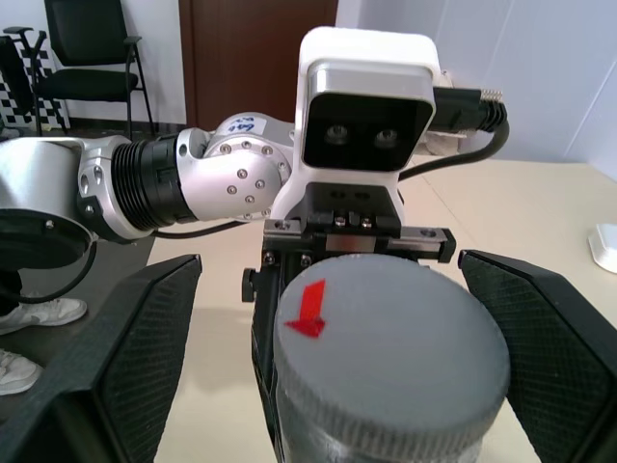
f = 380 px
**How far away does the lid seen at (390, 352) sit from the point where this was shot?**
7.3 centimeters

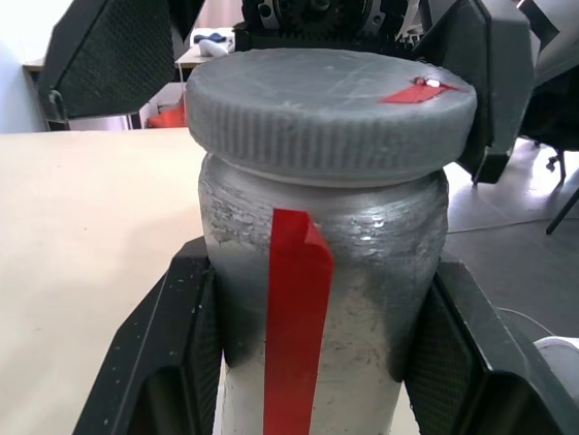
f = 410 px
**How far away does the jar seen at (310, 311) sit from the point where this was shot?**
6.5 centimeters

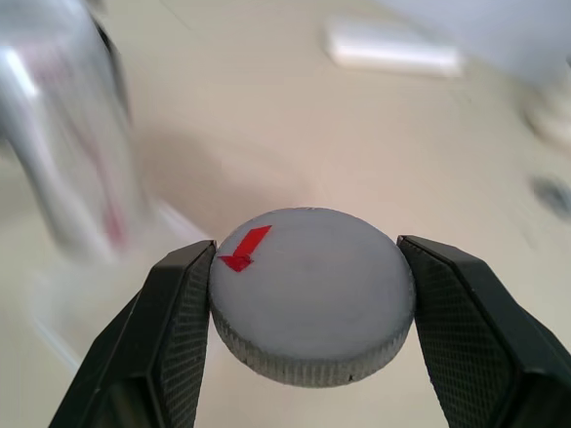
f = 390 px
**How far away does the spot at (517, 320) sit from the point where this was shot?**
6.3 centimeters

